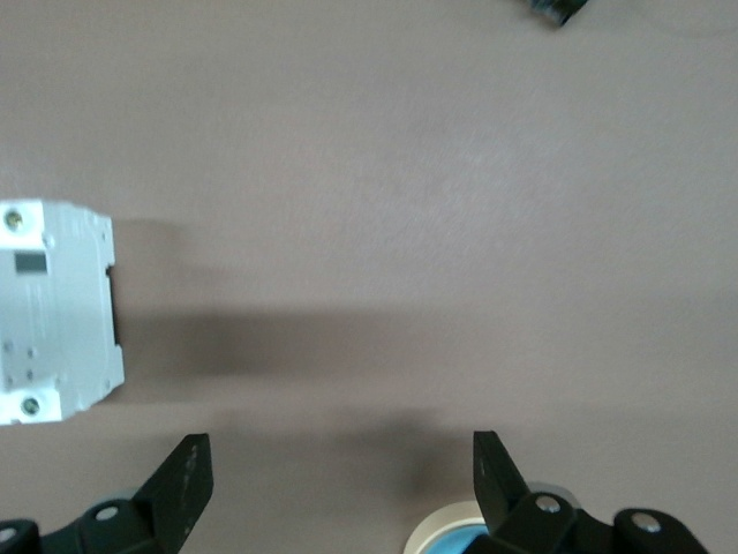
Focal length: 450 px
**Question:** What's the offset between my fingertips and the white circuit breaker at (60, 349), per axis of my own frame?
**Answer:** Left 9.8 centimetres / up 3.6 centimetres / back 0.5 centimetres

